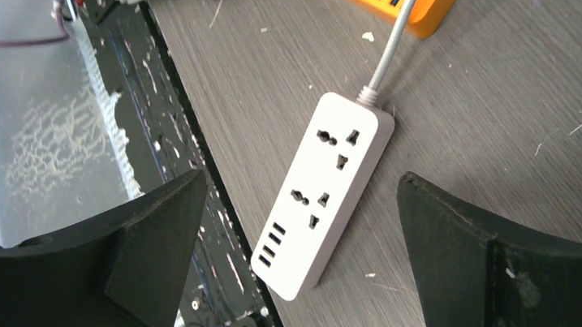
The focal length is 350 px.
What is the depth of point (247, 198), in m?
0.33
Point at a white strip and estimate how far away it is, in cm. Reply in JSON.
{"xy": [323, 190], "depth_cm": 24.9}
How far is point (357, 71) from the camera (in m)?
0.28
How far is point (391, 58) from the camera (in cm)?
24.1
